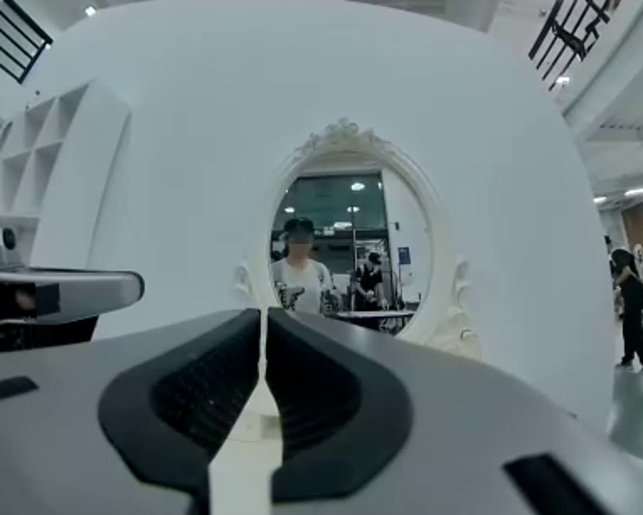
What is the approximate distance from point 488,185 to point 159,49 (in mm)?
1714

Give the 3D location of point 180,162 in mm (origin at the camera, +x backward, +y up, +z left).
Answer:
(-794, 334, 515)

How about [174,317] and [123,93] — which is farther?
[123,93]

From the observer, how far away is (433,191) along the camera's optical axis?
0.685 m

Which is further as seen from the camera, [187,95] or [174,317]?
[187,95]

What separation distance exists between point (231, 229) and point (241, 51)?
84.7cm

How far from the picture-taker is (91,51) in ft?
3.364

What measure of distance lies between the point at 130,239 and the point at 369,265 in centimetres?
81.7

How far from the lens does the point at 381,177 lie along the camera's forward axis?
753 mm

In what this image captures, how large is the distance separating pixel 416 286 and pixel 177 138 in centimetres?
97.8

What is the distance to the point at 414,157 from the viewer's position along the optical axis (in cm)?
72.2

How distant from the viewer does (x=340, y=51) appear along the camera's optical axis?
0.811 m

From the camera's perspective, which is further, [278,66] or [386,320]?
[278,66]

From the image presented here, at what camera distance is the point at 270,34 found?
86.0 centimetres

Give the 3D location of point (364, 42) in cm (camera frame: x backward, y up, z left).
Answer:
(-81.2, 85.2, -21.8)

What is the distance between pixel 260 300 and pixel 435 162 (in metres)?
0.640

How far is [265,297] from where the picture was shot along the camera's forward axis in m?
0.681

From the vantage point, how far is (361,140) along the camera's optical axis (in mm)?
711

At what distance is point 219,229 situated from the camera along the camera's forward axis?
0.749 metres

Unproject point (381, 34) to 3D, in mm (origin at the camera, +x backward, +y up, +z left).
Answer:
(-816, 906, -301)

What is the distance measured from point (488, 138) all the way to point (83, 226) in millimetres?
1492
